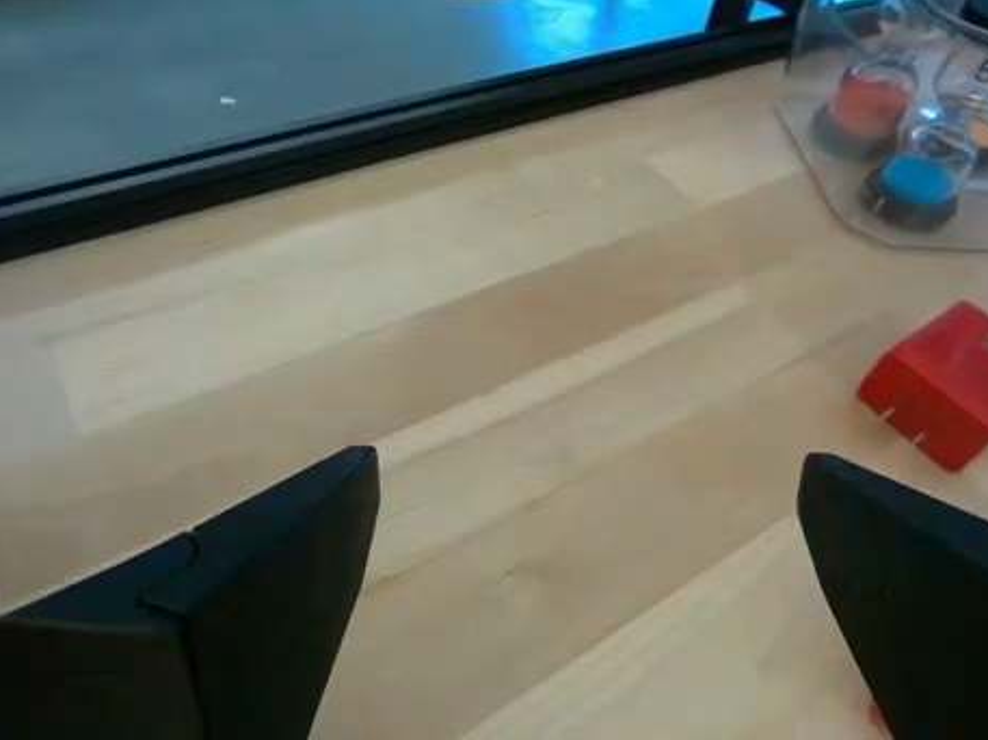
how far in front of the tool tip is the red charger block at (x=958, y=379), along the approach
Roughly 138mm.
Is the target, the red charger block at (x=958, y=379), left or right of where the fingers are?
Right.
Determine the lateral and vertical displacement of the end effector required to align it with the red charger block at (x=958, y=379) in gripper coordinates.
Right 148mm / down 38mm.
